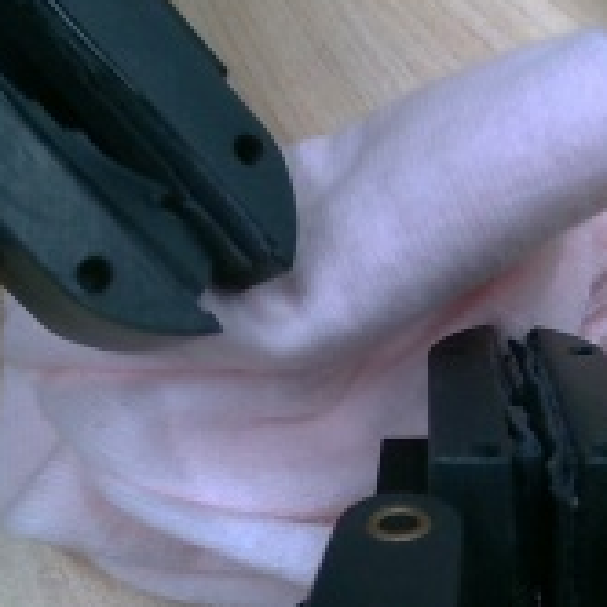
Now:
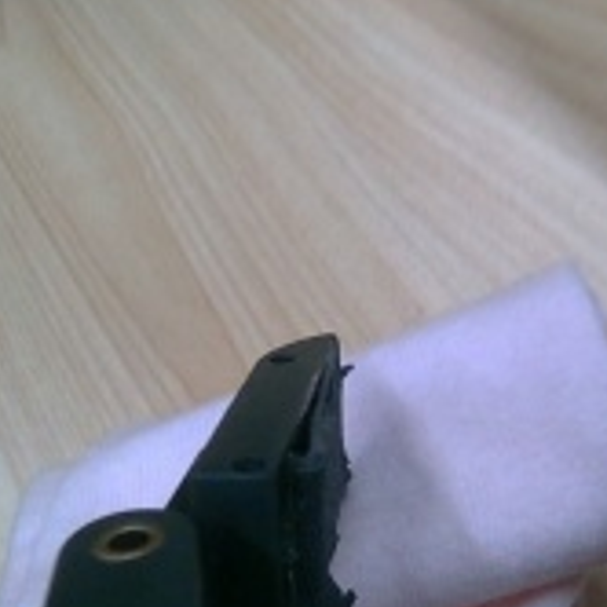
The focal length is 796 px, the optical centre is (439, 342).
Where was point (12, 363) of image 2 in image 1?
out of view
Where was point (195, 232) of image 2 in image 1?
hidden
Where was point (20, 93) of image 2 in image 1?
out of view
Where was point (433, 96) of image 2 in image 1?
out of view
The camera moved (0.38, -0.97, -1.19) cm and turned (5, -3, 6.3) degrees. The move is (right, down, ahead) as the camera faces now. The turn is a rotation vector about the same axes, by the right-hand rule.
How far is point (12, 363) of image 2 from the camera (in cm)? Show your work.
Same point in image 1: out of view, so can't triangulate
Depth ≈ 15.4 cm
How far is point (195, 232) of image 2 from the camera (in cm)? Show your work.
Same point in image 1: hidden, so can't triangulate
Depth ≈ 16.6 cm
